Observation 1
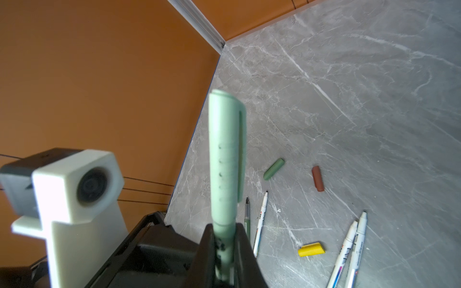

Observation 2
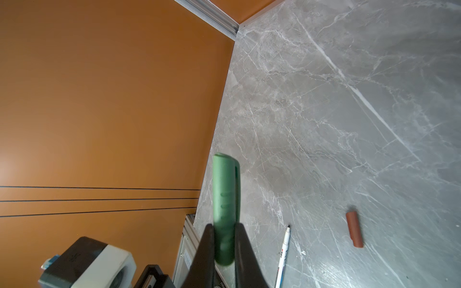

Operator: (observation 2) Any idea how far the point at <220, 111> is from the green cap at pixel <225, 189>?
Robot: 51.9 cm.
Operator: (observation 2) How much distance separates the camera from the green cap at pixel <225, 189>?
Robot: 8.4 cm.
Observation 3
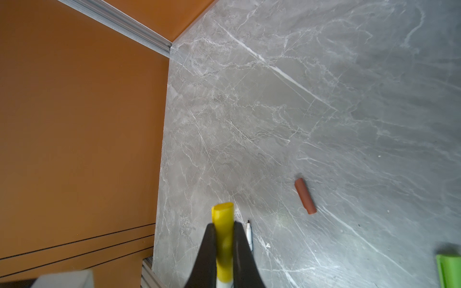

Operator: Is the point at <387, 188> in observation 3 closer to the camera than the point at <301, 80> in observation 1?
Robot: Yep.
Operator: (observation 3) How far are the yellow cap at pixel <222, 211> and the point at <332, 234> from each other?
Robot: 18.1 cm.
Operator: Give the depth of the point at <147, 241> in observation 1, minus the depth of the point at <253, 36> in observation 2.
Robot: -38.0 cm.
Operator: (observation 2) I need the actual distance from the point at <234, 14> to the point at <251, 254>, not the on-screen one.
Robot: 69.3 cm.
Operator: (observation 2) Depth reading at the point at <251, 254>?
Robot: 6.9 cm.
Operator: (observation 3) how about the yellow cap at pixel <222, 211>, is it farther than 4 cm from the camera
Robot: Yep.
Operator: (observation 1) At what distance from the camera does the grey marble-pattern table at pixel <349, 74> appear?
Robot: 32.0 cm.
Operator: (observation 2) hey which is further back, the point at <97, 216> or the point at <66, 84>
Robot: The point at <97, 216>.
